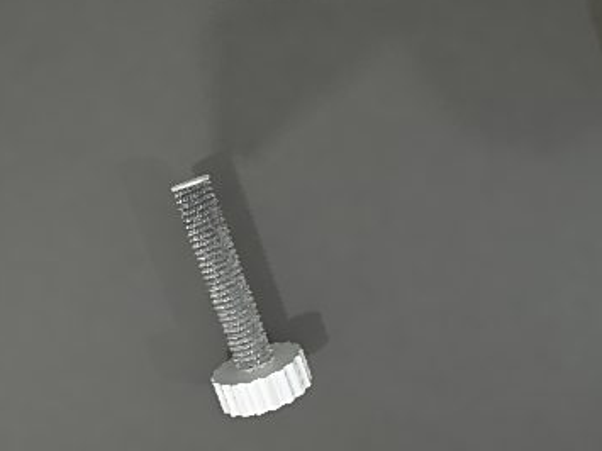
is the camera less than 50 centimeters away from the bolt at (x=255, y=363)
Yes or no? Yes.
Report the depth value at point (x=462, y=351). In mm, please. 232
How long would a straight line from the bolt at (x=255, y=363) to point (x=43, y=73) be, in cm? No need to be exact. 11
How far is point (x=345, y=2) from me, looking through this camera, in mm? 211
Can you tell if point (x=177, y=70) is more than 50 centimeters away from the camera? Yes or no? No.
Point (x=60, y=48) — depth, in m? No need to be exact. 0.20
